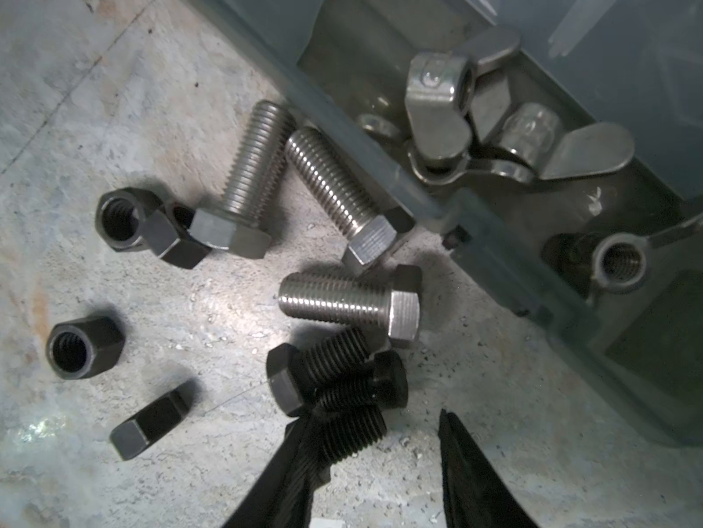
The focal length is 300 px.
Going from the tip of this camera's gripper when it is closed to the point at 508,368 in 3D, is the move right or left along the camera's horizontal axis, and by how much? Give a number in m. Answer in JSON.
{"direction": "right", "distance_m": 0.052}

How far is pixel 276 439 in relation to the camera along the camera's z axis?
12.4cm

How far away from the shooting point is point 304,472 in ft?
0.26

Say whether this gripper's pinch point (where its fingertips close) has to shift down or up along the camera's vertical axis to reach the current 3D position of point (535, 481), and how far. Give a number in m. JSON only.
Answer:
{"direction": "down", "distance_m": 0.028}

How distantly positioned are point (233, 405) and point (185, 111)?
0.11 meters

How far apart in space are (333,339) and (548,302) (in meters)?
0.07

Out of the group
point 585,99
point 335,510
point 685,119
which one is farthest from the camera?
point 335,510

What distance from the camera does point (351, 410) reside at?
108 millimetres

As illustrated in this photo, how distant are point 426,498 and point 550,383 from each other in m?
0.06

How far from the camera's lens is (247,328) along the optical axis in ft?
0.40

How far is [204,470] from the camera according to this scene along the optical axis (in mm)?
130

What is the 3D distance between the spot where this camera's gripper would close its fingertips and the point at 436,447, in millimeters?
37

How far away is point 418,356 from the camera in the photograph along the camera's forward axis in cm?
11.2

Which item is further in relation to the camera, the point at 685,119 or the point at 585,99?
the point at 585,99

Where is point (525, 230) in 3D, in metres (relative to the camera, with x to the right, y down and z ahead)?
(0.062, -0.011, 0.102)

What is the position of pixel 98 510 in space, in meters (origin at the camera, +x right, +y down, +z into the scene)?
(-0.109, 0.099, 0.139)

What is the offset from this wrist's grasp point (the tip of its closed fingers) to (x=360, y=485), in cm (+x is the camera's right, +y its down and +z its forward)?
(-0.3, 3.3, 2.5)

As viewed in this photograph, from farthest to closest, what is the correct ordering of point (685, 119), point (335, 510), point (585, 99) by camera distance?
point (335, 510) → point (585, 99) → point (685, 119)

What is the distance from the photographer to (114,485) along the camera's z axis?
13.7 centimetres

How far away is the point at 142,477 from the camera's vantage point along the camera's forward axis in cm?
13.5

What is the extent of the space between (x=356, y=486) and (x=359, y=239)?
3.75 inches

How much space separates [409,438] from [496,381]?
39 mm

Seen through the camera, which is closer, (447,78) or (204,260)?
(447,78)

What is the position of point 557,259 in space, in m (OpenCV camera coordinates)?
(0.073, -0.002, 0.100)

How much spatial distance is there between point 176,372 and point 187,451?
0.103 ft

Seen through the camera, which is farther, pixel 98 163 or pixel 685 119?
pixel 98 163

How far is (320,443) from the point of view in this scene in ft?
0.34
